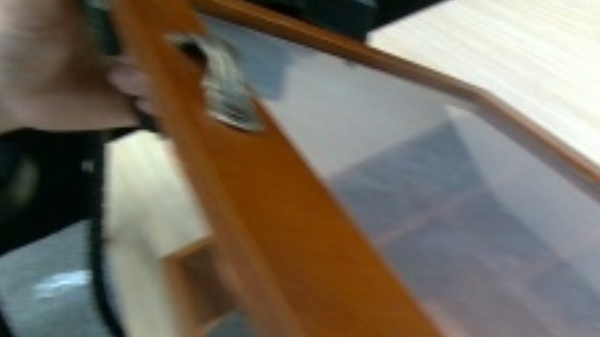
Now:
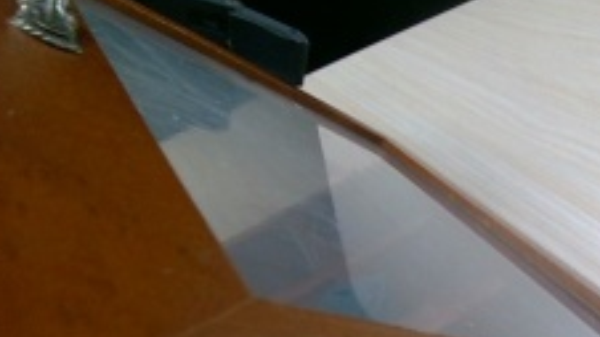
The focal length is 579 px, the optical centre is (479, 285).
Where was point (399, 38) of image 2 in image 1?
out of view
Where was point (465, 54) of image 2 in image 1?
[539, 16]
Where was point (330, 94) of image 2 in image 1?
[403, 50]
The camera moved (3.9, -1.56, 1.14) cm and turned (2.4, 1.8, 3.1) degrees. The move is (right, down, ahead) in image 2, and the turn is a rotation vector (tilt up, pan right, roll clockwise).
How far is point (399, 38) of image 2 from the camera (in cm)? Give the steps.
Match in image 1: out of view, so can't triangulate
Depth by eye ≈ 59.6 cm
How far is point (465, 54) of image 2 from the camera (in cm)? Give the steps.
Match in image 1: (539, 16)
Lens distortion: small
Without the rotation = (539, 16) rotated by (-2.4, -1.8, -3.1) degrees = (506, 43)
Parallax in x = 506 − 465 = 41 px
Pixels from centre = 506 − 479 = 27 px
Depth = (focal length × move right − pixels from centre × move ahead) / parallax = (579 × 3.9 − 27 × 1.14) / 41 = (2258.1 − 30.78) / 41 = 2227.32 / 41 = 54.3 cm
